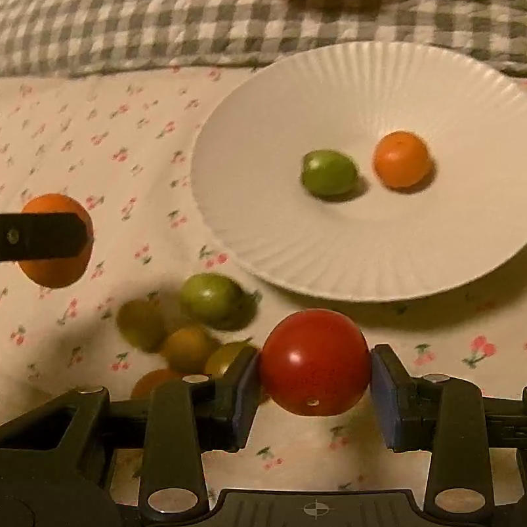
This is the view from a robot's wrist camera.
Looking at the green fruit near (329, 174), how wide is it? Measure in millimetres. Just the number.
33
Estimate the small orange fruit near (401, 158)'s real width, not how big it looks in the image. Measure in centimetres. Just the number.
3.5
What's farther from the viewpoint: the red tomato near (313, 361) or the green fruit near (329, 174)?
green fruit
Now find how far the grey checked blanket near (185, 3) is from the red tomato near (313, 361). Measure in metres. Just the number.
0.393
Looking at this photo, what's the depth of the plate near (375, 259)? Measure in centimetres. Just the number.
24.6
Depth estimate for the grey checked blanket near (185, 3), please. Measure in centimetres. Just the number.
40.5
